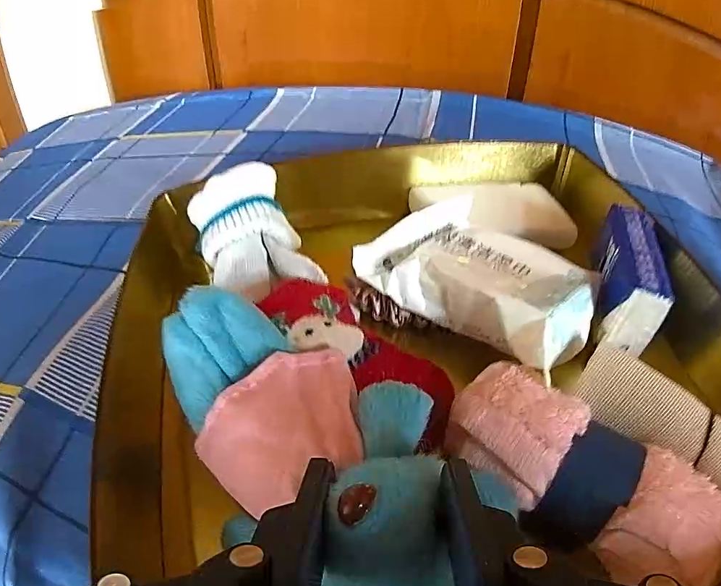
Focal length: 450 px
Where in the image do you see the gold-lined box, and how far from the camera (in cm)?
=> (122, 370), 16.1 cm
Give the pixel coordinates of the blue tissue box.
=> (636, 269)
Find the beige bandage roll. Give the pixel, then the depth in cm.
=> (679, 428), 13.7 cm
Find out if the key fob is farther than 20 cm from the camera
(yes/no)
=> not in frame
Determine whether the surface at (430, 479) is positioned farther from the camera than the surface at (56, 364). (yes/no)
=> no
I'd like the distance from the camera to the white sock. [cm]
=> 21.2 cm
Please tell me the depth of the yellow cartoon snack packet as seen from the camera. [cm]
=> not in this picture
